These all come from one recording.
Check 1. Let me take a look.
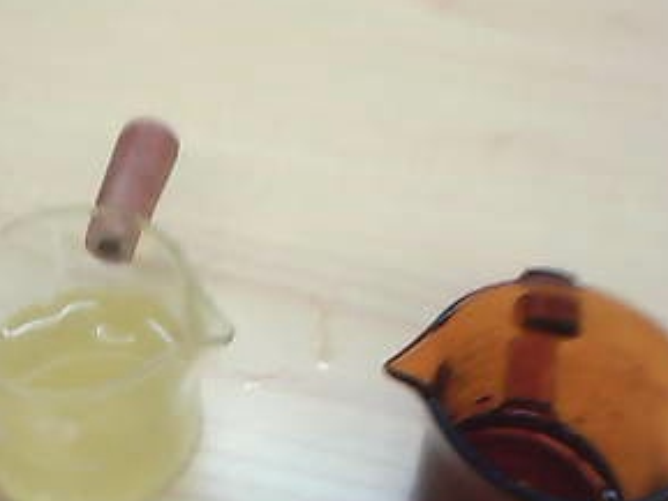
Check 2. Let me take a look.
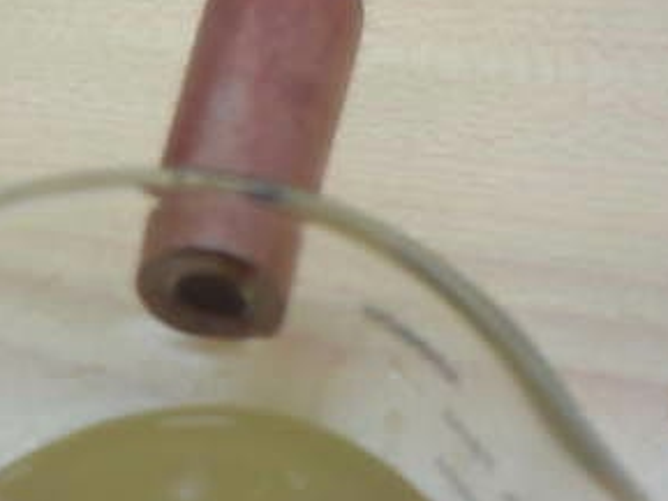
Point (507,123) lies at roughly 167 mm from the camera.
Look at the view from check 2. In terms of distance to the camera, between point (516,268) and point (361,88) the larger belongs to point (361,88).
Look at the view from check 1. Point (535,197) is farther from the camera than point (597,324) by 104 mm.
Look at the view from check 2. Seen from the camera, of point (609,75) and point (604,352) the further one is point (609,75).
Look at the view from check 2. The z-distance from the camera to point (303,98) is 109 mm.
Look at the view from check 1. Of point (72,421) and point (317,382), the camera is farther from point (317,382).
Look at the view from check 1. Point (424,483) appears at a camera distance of 257 mm.
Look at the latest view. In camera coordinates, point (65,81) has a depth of 172 mm.
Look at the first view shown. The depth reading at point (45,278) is 310 mm.
